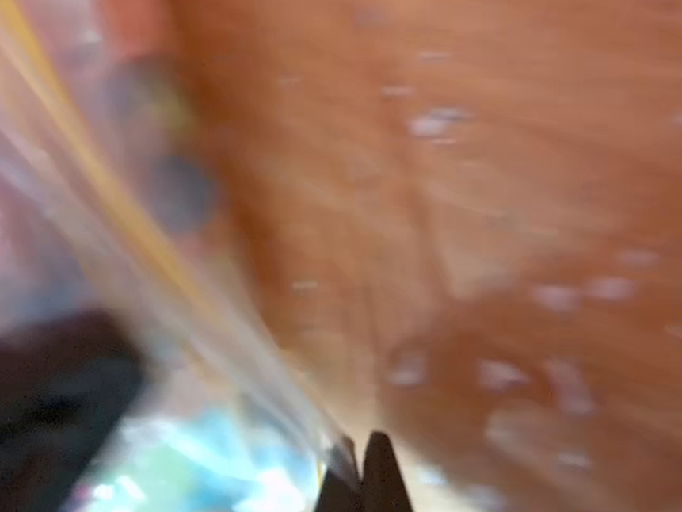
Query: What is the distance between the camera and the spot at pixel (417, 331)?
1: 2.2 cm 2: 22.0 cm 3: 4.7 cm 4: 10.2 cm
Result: 4
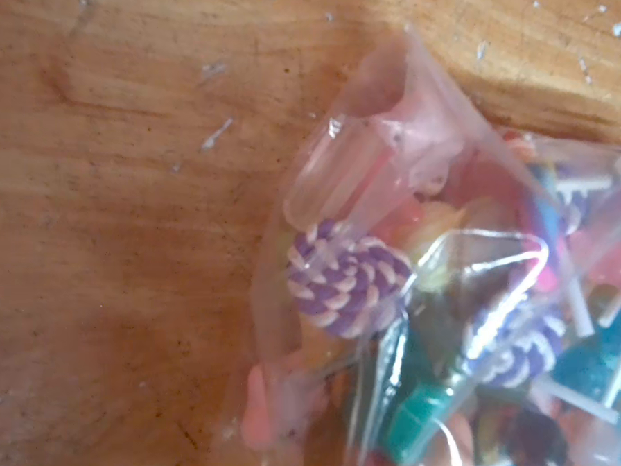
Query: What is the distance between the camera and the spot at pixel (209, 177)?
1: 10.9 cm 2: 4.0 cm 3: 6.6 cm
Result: 1
